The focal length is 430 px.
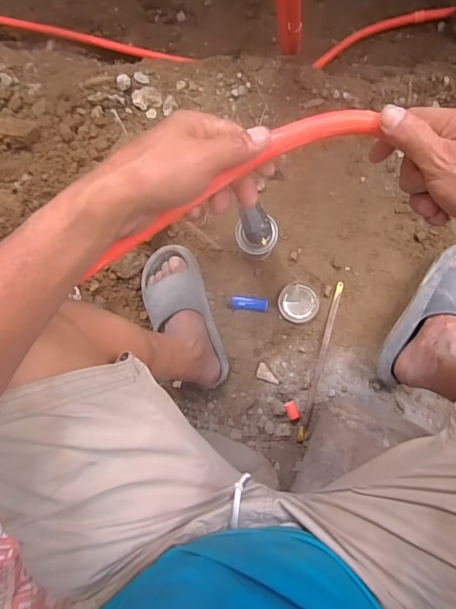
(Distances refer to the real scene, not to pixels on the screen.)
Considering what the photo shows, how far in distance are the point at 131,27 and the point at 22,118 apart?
18.95 inches

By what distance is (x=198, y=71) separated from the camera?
2.764 ft

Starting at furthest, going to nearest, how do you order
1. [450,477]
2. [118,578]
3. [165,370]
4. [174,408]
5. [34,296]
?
[165,370] > [174,408] > [118,578] > [450,477] > [34,296]

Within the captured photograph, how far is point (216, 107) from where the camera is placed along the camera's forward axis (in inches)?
32.64

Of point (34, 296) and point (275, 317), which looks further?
point (275, 317)

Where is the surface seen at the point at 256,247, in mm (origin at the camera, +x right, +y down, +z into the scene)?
(45, -88, 657)

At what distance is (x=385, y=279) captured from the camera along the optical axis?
79.5 centimetres

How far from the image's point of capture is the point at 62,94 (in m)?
0.857

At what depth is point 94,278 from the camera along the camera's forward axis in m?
0.811

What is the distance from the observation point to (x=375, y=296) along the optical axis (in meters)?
0.796

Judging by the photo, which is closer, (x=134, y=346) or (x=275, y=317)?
(x=134, y=346)

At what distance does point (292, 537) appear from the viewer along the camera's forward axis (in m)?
0.423

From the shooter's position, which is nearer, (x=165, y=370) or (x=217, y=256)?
(x=165, y=370)

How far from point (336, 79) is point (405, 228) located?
0.322m

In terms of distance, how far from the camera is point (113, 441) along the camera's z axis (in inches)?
16.71

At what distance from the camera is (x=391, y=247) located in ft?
2.633

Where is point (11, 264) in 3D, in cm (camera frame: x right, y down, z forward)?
(-13.4, -2.5, 27.2)

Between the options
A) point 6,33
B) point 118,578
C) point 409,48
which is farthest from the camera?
point 6,33

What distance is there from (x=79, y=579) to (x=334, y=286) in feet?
1.968

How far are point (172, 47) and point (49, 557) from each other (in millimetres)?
1139

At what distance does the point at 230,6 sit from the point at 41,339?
3.404 feet

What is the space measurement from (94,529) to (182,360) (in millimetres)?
306

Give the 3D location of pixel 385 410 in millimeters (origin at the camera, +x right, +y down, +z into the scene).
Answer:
(282, 188, 748)
